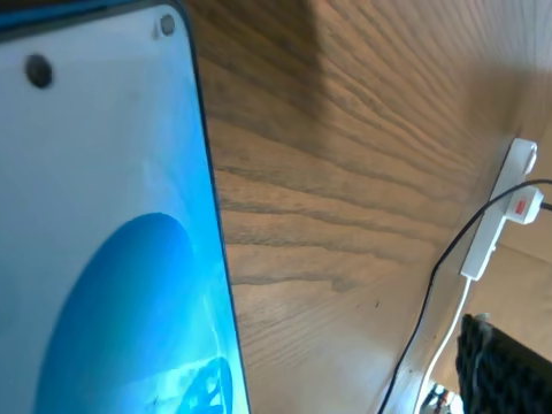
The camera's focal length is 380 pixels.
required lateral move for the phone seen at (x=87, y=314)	left
